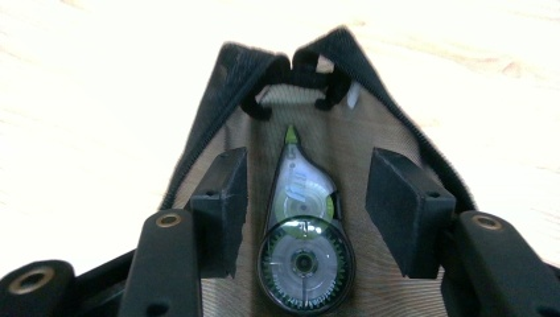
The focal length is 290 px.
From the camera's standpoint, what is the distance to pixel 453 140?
0.177 meters

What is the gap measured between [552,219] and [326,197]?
5.09 inches

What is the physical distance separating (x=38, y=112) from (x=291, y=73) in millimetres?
174

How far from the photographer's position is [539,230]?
15.6cm

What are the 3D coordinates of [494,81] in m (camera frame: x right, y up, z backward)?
(0.145, 0.052, -0.192)

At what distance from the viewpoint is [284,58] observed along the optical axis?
14.1 cm

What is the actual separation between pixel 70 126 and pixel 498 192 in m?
0.269

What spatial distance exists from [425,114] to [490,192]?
5.9 centimetres

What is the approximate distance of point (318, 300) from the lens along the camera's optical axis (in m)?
0.116

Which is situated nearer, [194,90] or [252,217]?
[252,217]

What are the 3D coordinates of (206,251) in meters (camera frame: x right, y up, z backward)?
(-0.019, -0.024, -0.075)

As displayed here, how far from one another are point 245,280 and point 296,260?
0.145ft

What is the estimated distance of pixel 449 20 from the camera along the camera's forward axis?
21.2 centimetres

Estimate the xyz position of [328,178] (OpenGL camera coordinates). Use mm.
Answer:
(26, -11, -156)

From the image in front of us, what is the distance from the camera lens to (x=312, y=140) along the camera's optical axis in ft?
0.590

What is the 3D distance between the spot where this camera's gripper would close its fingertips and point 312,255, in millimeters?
37

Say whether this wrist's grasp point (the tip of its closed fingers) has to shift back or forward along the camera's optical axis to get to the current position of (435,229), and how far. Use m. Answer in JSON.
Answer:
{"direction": "back", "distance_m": 0.041}

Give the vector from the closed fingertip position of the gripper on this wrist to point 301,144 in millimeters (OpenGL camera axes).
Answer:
(5, 15, -67)

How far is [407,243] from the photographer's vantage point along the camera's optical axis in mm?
76

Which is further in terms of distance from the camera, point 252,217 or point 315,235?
point 252,217

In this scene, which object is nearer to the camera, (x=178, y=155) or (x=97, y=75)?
(x=178, y=155)

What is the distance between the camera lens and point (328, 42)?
131mm

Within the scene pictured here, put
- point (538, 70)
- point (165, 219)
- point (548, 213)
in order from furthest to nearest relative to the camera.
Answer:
1. point (538, 70)
2. point (548, 213)
3. point (165, 219)

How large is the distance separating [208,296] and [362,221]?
93 millimetres

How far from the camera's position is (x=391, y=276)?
5.93 inches

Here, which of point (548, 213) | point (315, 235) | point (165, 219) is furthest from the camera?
point (548, 213)

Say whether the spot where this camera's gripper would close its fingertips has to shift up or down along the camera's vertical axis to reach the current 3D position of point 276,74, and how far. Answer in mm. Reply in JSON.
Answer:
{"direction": "up", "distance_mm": 52}
